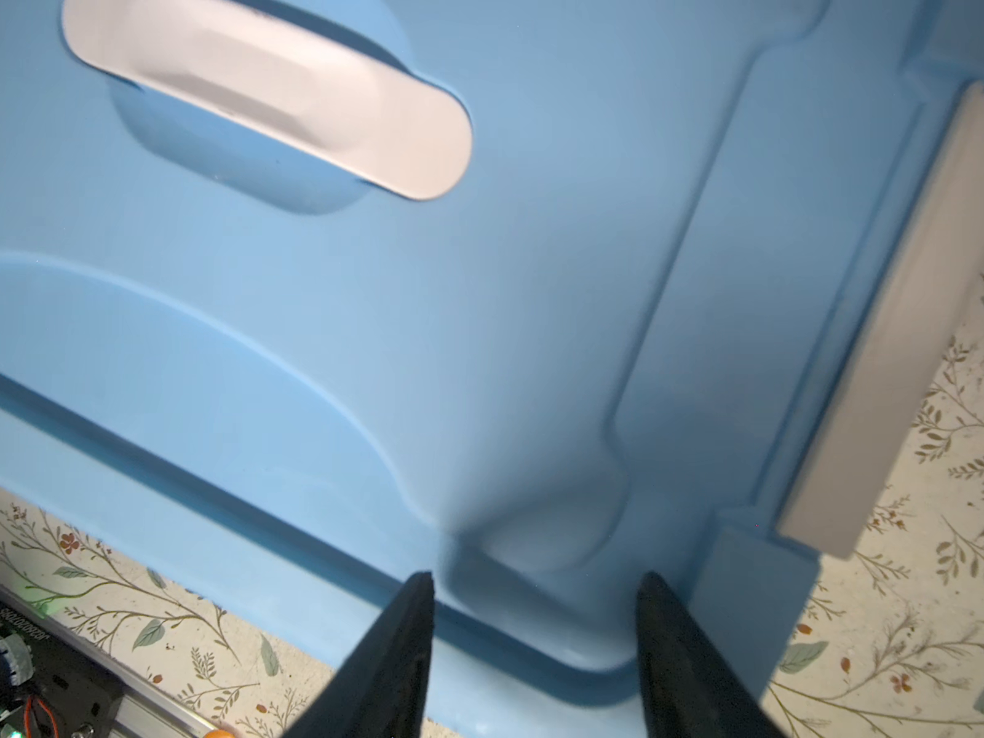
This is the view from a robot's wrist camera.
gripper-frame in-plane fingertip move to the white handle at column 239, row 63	7.0 centimeters to the left, 10.3 centimeters up
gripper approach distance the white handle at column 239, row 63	6.0 centimeters
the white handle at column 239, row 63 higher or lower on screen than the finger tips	higher
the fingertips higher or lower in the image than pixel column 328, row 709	higher
